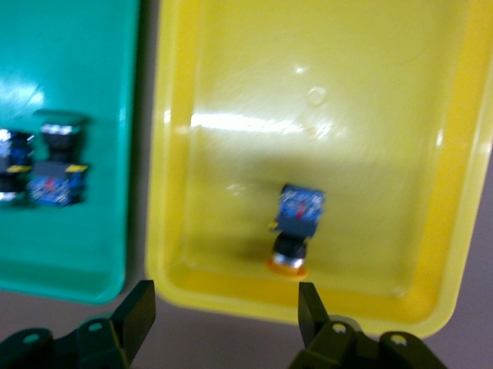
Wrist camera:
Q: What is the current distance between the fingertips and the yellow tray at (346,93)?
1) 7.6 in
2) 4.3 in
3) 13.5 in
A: 1
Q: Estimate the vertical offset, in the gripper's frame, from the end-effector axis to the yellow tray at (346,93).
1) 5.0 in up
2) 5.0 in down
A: 1
